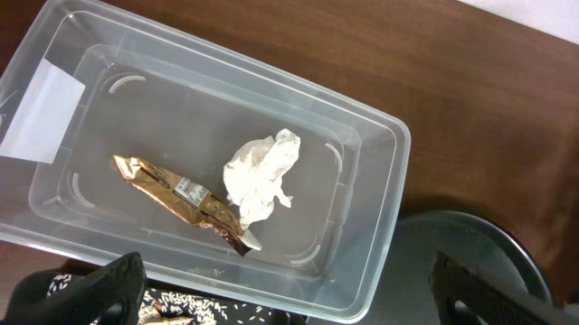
> Grasp planning: width of the gold-brown wrapper? A rough figure will do. Answer in a sentence.
The real width of the gold-brown wrapper is roughly 4 cm.
> Along its longest axis, how long is the gold-brown wrapper? A rough figure will do. Answer in a sentence.
The maximum extent of the gold-brown wrapper is roughly 14 cm.
> How far is the gold-brown wrapper from me, looking through this camera? A rough figure will do. Tell me briefly.
The depth at the gold-brown wrapper is 30 cm.
